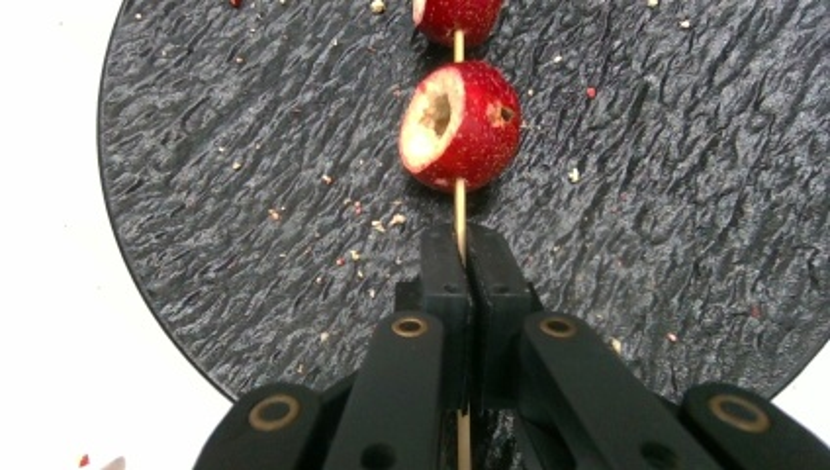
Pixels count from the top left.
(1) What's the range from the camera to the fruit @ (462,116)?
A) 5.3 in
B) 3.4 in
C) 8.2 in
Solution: B)
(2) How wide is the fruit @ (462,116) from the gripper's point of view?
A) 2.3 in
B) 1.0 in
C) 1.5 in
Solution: B)
